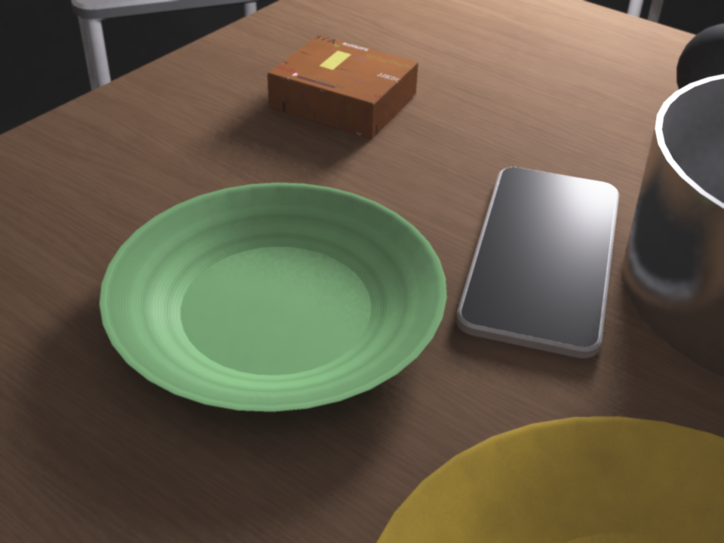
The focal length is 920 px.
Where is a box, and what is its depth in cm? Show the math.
Pixel: (342, 85)
Edge pixels: (274, 67), (407, 103)
Size in pixels = sqrt((407 - 274)^2 + (103 - 67)^2) = 138 px
Real size: about 9.9 cm
Distance from the camera = focal length * real size / size in pixels = 920 * 9.9 / 138 = 66.0 cm
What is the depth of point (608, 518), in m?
0.40
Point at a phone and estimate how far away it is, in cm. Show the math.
Pixel: (542, 263)
Edge pixels: (478, 246), (608, 274)
Size in pixels = sqrt((608 - 478)^2 + (274 - 246)^2) = 133 px
Real size: about 7.6 cm
Distance from the camera = focal length * real size / size in pixels = 920 * 7.6 / 133 = 52.6 cm
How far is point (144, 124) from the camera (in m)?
0.65
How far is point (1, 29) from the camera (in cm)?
258.5
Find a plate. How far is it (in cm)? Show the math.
Pixel: (273, 296)
Edge pixels: (100, 308), (445, 285)
Size in pixels = sqrt((445 - 100)^2 + (308 - 285)^2) = 346 px
Real size: about 18.0 cm
Distance from the camera = focal length * real size / size in pixels = 920 * 18.0 / 346 = 47.9 cm
